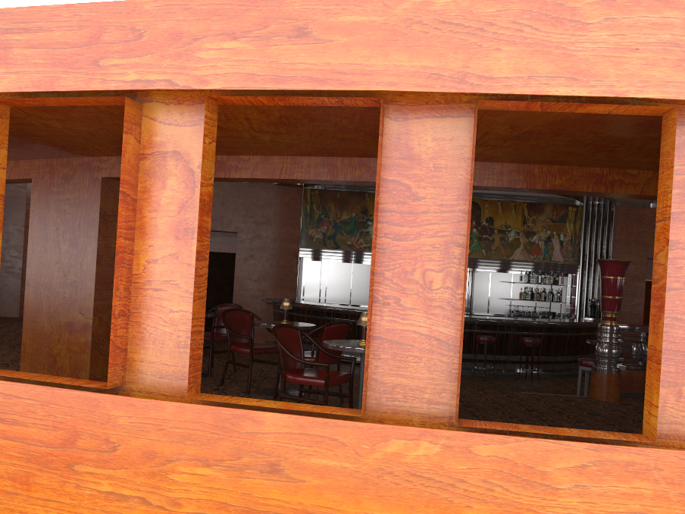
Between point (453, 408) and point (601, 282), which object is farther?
point (601, 282)

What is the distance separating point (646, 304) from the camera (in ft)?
60.8

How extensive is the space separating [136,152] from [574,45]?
2128mm

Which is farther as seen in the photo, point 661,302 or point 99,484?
point 99,484

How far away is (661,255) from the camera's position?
2974 millimetres

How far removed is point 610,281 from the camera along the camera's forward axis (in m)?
7.79

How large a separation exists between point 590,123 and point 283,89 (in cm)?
205

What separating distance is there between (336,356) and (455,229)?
267 cm

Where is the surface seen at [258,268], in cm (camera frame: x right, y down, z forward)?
(-186, 26, 1477)

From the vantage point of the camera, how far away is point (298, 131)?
4.82 m

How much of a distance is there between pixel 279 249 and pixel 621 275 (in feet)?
27.7

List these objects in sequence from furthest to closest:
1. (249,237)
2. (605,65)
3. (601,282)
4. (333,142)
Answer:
(249,237), (601,282), (333,142), (605,65)

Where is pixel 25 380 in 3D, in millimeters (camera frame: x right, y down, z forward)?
(-1709, 664, 3573)

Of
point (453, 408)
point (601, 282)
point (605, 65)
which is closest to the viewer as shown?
point (605, 65)

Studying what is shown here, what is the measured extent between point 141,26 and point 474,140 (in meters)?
1.67

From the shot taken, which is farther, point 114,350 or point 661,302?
point 114,350

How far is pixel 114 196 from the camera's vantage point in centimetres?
668

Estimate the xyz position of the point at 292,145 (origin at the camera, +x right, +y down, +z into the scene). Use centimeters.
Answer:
(-39, -89, 535)

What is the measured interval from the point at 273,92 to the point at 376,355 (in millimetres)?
1366

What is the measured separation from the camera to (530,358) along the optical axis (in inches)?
490

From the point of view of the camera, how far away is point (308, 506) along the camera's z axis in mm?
2973

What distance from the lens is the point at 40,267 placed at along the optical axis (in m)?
6.85

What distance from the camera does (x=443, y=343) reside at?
123 inches
